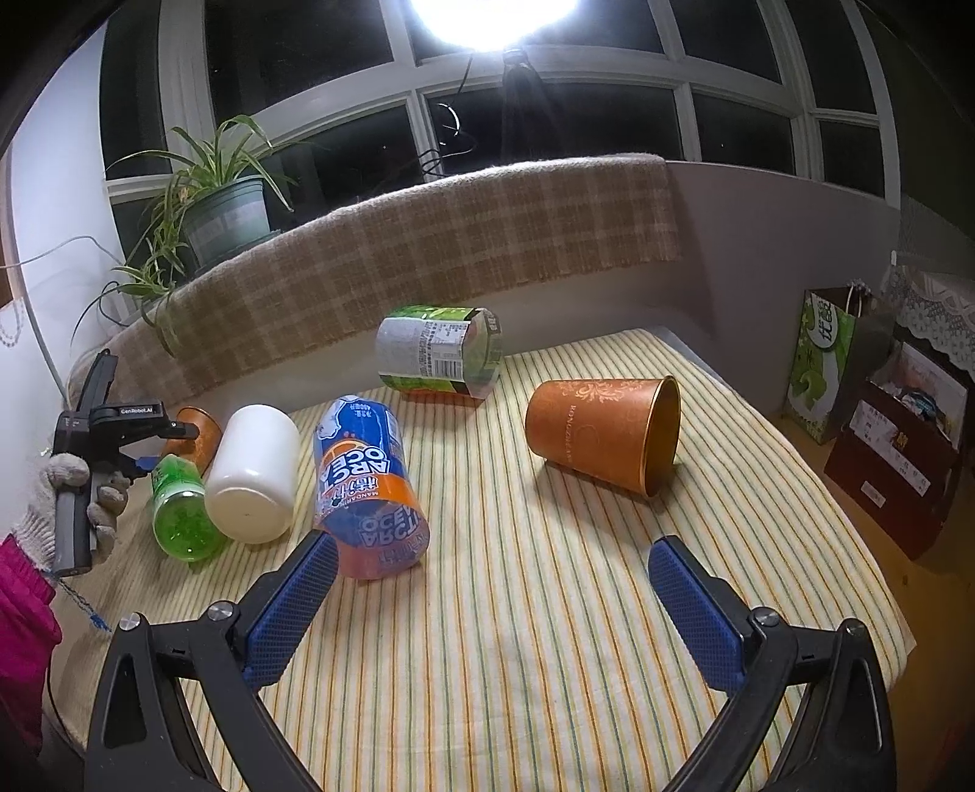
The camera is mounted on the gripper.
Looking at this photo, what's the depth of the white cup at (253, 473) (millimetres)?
Approximately 219 millimetres
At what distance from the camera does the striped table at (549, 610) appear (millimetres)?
Approximately 175 millimetres
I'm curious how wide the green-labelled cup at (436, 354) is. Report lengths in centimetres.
Approximately 7.7 centimetres
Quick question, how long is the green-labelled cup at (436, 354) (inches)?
Approximately 4.7 inches
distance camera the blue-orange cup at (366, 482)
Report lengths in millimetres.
Approximately 188 millimetres
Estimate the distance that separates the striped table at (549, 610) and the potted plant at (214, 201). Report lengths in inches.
Approximately 23.9 inches
